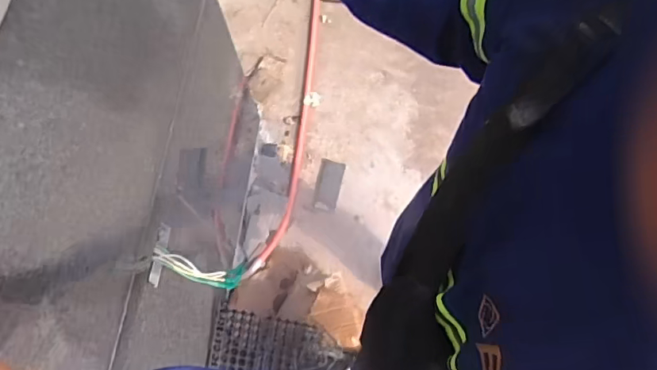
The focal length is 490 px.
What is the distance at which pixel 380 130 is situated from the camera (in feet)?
5.383

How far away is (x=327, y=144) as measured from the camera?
5.351 ft

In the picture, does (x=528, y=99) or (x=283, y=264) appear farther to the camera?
(x=283, y=264)

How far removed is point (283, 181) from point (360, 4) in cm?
105.9

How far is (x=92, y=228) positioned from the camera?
2.162 feet

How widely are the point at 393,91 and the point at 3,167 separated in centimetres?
136.3

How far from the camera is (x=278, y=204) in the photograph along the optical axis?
60.06 inches

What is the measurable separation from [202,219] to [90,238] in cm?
79.1

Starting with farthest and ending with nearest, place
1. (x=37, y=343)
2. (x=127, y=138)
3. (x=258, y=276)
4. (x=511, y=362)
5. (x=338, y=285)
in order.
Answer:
(x=258, y=276) → (x=338, y=285) → (x=127, y=138) → (x=37, y=343) → (x=511, y=362)

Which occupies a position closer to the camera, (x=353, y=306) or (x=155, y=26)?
(x=155, y=26)

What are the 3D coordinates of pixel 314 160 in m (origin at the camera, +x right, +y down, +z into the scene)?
(-0.045, -0.079, 1.605)

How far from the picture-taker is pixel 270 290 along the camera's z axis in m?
1.459

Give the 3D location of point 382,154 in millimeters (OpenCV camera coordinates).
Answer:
(178, -100, 1616)

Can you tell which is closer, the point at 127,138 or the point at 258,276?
the point at 127,138

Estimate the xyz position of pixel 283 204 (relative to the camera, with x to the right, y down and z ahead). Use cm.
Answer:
(-13.9, 6.0, 152.9)

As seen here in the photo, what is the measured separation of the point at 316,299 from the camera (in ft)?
4.201

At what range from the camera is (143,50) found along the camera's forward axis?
766mm

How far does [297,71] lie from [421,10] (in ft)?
4.031

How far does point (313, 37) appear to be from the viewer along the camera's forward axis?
5.882 feet

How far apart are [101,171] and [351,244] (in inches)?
38.00

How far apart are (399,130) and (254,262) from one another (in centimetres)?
63.8

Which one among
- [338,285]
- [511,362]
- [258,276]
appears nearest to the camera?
[511,362]

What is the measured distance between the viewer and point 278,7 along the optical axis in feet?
6.057
